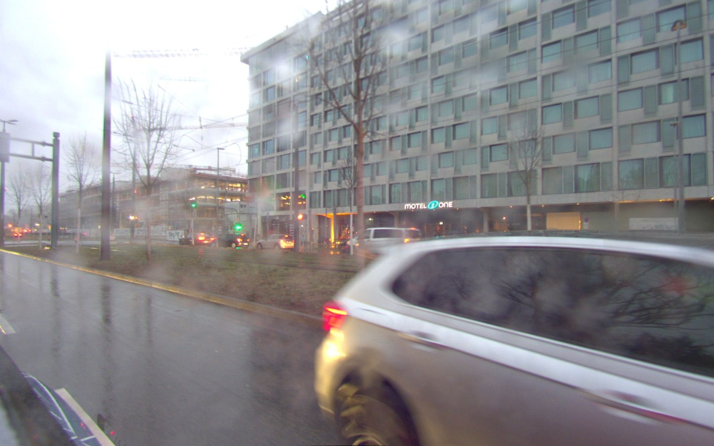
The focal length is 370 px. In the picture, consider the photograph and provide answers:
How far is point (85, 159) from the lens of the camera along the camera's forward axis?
20.7 meters

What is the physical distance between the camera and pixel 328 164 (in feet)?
172

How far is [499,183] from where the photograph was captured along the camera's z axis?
3677 cm

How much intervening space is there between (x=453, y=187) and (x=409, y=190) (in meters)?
5.57

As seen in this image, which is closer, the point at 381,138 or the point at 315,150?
the point at 381,138

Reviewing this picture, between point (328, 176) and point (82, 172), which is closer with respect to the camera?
point (82, 172)

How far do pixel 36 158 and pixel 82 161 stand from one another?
5055mm

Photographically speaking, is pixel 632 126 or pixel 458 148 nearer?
pixel 632 126

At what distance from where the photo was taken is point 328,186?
52333mm

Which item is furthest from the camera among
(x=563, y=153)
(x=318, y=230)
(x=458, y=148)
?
(x=318, y=230)

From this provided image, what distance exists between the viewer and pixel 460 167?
3937 cm

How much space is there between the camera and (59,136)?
77.4ft

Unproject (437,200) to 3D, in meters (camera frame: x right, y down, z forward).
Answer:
(9.64, -2.27, 41.43)

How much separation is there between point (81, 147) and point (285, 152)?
140 ft

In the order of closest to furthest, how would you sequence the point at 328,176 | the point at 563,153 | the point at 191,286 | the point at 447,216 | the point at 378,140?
the point at 378,140 → the point at 191,286 → the point at 563,153 → the point at 447,216 → the point at 328,176

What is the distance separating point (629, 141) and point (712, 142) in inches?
193

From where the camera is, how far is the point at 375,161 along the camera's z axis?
1850 inches

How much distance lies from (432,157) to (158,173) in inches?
1290

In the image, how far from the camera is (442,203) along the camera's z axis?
40544mm

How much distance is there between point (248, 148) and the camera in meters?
69.9

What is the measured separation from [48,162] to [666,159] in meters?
43.6

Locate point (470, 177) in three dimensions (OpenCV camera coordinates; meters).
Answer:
(12.46, -4.54, 38.65)

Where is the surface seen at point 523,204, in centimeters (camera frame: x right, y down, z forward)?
(1619, -152, 3497)
